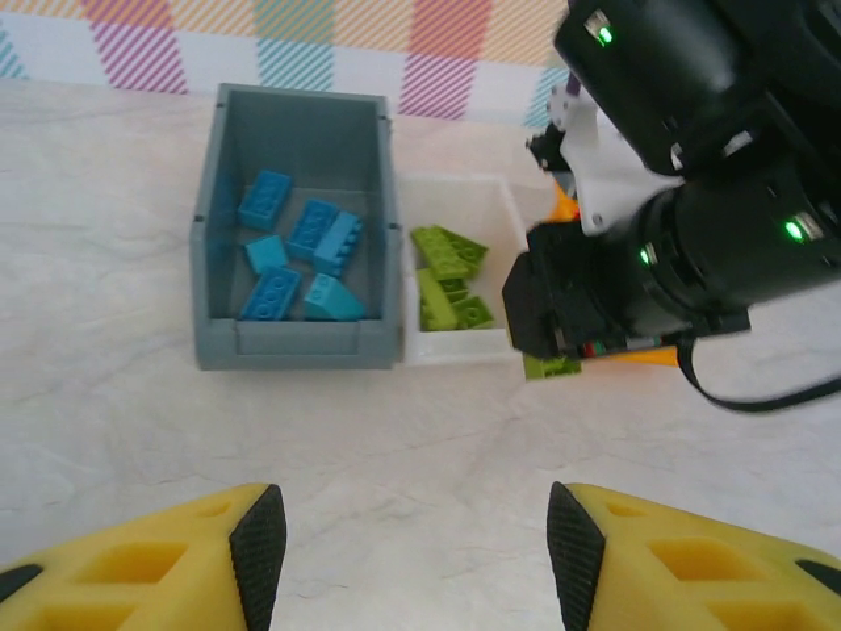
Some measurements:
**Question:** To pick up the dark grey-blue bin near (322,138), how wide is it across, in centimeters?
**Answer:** approx. 15.0 cm

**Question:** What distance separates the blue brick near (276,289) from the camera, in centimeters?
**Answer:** approx. 45.7 cm

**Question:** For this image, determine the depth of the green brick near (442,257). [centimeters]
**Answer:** approx. 48.9 cm

